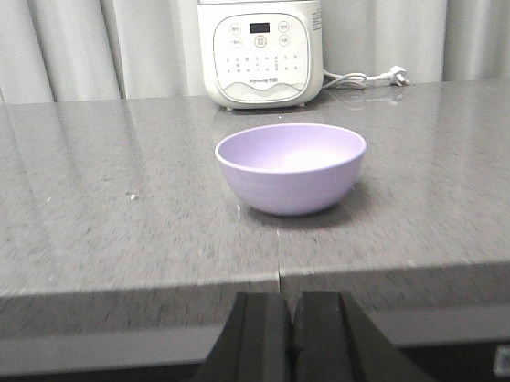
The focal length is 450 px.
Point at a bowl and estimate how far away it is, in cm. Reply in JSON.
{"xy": [309, 154], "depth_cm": 45.9}
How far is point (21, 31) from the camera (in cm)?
85.0
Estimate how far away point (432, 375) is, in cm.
38.8
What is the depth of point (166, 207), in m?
0.435
